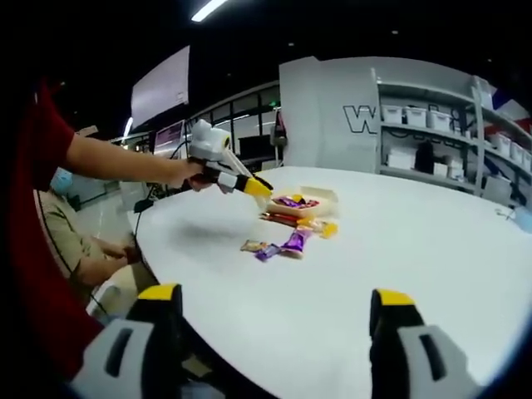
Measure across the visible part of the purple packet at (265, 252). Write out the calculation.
Physical size ≈ 3.8 cm
Endpoints: (257, 258), (277, 246)
Apparent size = √((277 − 257)² + (258 − 246)²) = 23 px
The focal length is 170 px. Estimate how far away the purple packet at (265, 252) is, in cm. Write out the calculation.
Distance from the camera = focal length × physical size ÷ apparent size = 170 × 3.8 ÷ 23 = 28.1 cm
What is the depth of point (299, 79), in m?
2.23
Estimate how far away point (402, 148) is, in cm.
178.1
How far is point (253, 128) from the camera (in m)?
3.65
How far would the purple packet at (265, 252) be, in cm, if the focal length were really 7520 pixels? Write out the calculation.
Distance from the camera = focal length × physical size ÷ apparent size = 7520 × 3.8 ÷ 23 = 1242.4 cm
